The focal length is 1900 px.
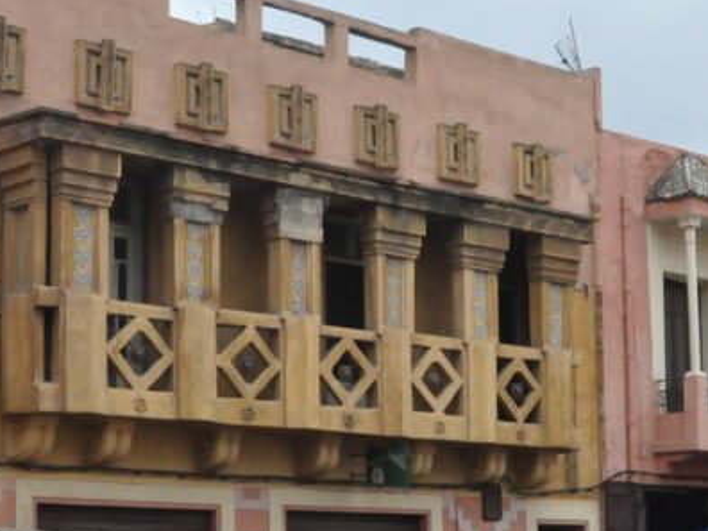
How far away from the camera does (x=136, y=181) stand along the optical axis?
79.9 ft

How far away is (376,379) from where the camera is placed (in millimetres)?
24913

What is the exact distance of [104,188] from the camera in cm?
2236

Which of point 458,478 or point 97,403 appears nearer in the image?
point 97,403

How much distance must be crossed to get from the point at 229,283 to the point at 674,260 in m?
8.71

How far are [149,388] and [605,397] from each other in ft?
29.6

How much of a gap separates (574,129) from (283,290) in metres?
7.16

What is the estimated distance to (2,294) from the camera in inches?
875

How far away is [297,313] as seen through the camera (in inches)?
950

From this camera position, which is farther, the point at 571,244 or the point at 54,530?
the point at 571,244

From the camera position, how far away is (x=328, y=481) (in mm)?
25221

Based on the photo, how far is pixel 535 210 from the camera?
2740 cm

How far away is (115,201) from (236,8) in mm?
3071

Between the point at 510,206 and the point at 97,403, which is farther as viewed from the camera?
the point at 510,206

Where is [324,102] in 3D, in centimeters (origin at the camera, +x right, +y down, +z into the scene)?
(-38, -217, 2572)

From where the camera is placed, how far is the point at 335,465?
24.9 m

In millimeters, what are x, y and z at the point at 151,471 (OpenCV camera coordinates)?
(-2445, 2494, 23297)

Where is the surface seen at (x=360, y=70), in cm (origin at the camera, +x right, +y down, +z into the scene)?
(10, -265, 2620)

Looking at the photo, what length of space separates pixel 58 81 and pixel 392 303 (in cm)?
524

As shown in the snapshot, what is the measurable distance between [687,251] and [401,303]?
675 cm

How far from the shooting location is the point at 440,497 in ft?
87.0
